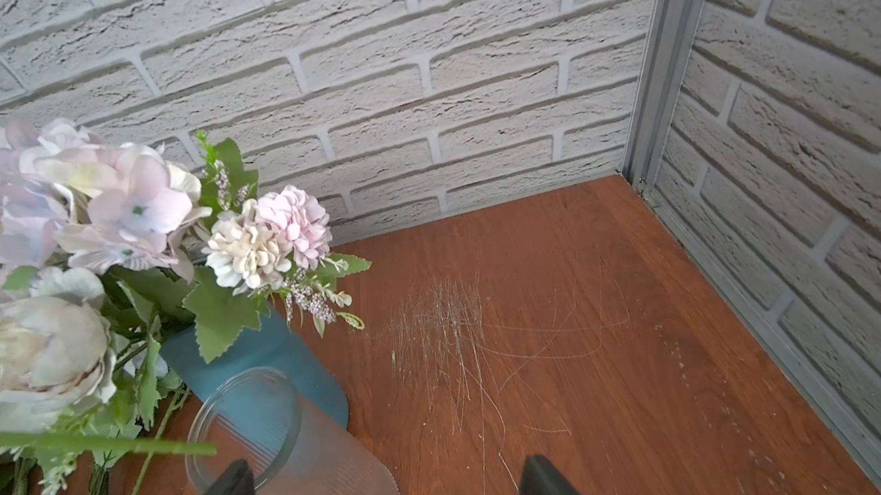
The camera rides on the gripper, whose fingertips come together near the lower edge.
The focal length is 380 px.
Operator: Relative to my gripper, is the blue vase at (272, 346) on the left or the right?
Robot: left
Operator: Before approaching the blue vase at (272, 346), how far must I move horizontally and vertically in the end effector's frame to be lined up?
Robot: left 8.5 centimeters, down 9.7 centimeters
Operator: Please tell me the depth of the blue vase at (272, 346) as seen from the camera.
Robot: 29.0 centimeters
